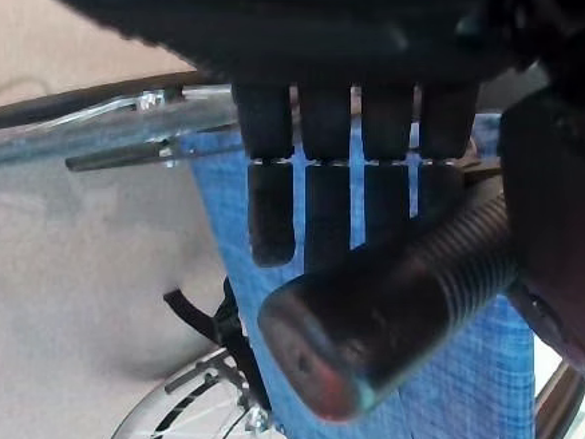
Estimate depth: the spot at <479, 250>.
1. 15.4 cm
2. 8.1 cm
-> 2
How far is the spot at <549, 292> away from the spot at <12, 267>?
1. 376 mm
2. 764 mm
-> 2
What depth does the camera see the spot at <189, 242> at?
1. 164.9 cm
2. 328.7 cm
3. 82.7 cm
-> 3
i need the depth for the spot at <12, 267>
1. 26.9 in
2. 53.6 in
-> 1
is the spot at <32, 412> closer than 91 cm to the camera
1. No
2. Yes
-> 2
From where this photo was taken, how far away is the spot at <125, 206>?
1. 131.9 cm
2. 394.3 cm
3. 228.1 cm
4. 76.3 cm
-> 4
